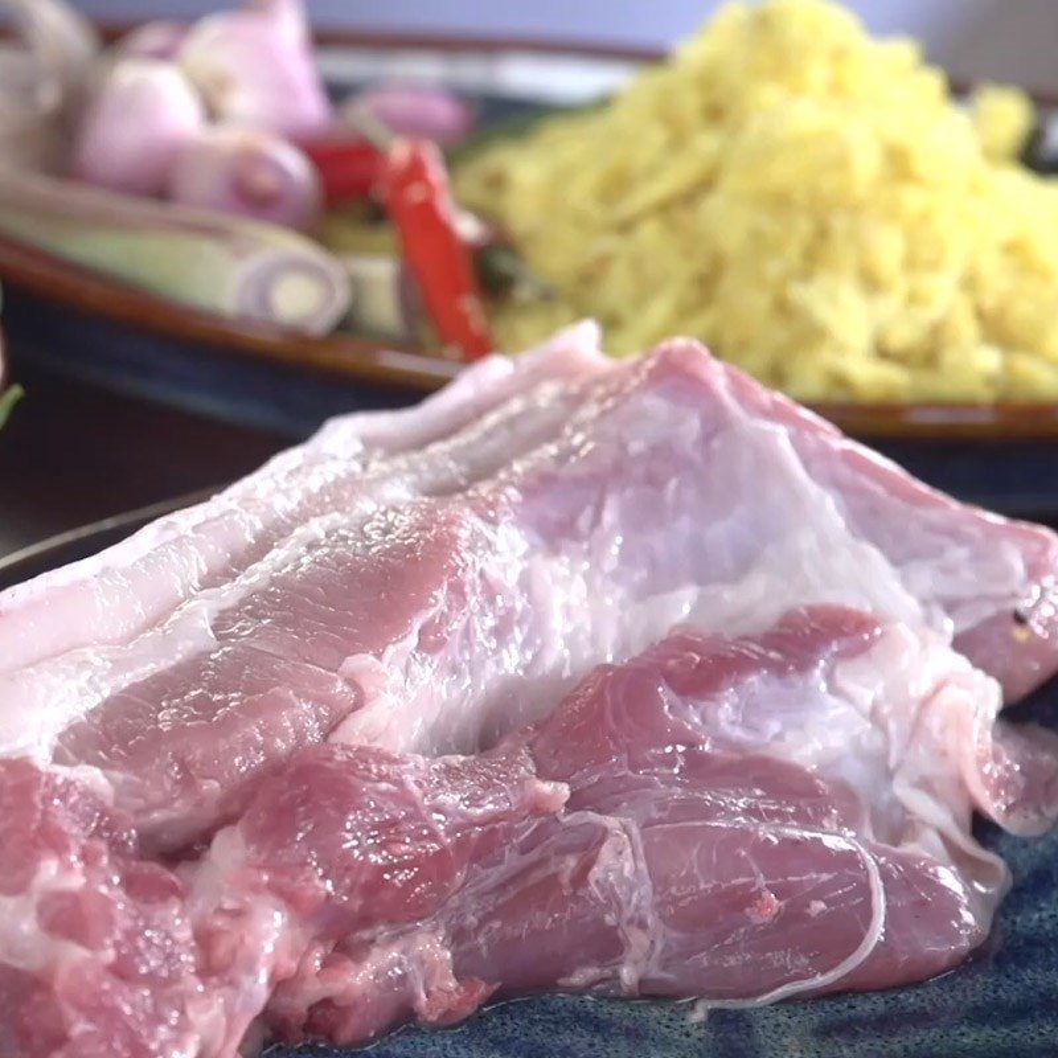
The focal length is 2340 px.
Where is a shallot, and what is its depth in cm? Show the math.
Position in the image: (247, 176)
Edge pixels: (176, 160), (322, 195)
Size in the image = √((322 - 176)² + (195 - 160)²) = 150 px
Real size ≈ 3.4 cm
Distance from the camera = focal length × real size / size in the image = 2340 × 3.4 / 150 = 53.0 cm
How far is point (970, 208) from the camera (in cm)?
47.1
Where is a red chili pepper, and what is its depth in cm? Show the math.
Position in the image: (435, 245)
Edge pixels: (401, 139), (472, 359)
Size in the image = √((472 - 401)² + (359 - 139)²) = 231 px
Real size ≈ 5.1 cm
Distance from the camera = focal length × real size / size in the image = 2340 × 5.1 / 231 = 51.7 cm
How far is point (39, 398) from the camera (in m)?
0.458
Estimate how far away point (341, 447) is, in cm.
36.9
